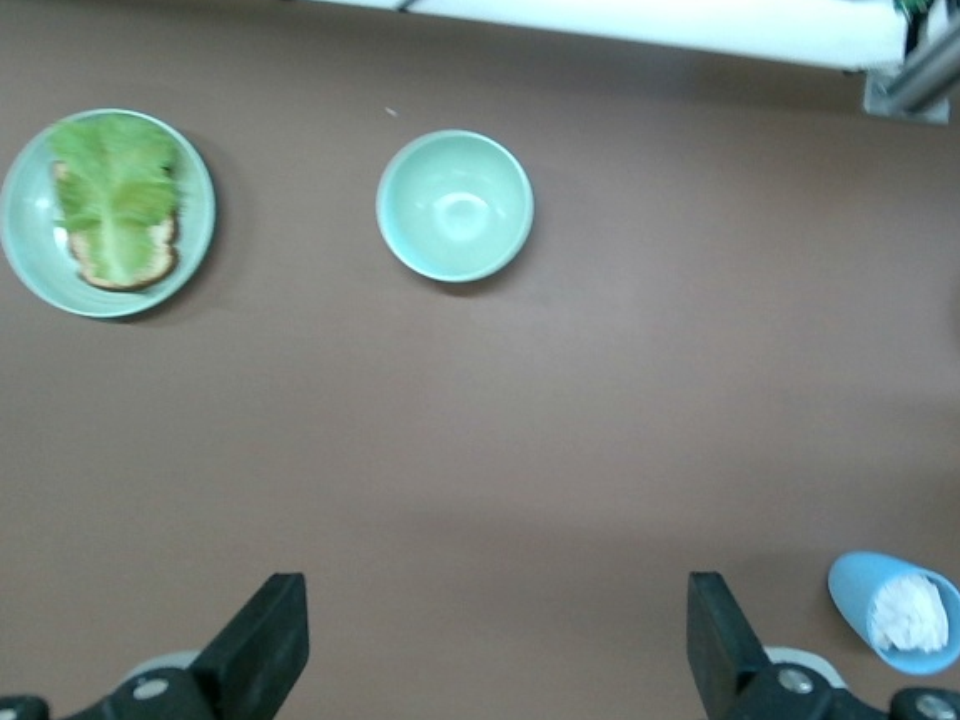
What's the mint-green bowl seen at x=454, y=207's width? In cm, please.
14.1 centimetres.
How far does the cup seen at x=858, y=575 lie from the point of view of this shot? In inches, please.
21.5 inches.
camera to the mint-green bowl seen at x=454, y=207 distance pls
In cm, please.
61.2 centimetres.
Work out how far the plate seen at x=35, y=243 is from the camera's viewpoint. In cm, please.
62.0 centimetres.
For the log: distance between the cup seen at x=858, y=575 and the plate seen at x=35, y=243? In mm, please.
817 millimetres.
